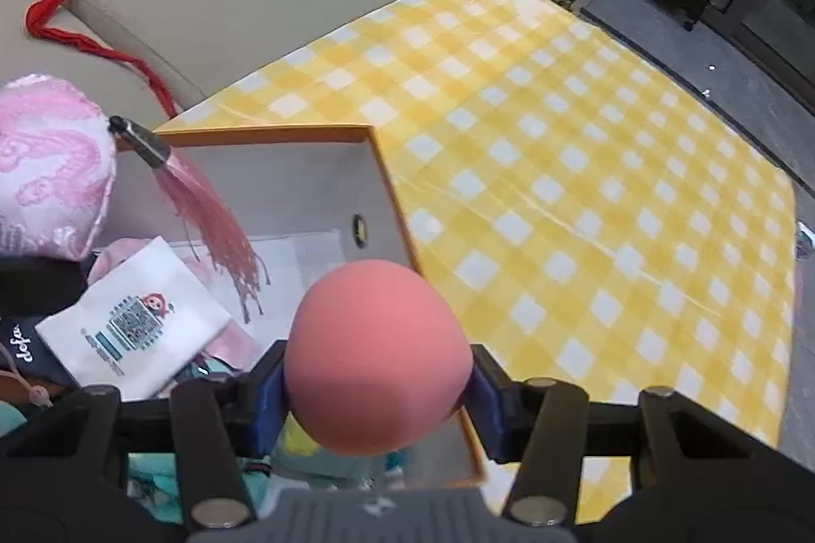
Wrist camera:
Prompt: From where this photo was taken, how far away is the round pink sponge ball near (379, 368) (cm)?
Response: 12.1 centimetres

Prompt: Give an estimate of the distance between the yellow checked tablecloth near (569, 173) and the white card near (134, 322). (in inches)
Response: 16.0 inches

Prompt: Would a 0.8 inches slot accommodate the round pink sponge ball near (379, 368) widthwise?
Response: no

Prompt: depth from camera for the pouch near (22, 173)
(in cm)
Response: 10.3 centimetres

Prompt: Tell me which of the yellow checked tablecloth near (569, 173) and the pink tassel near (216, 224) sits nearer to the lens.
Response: the pink tassel

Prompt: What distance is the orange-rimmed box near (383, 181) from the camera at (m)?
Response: 0.300 metres

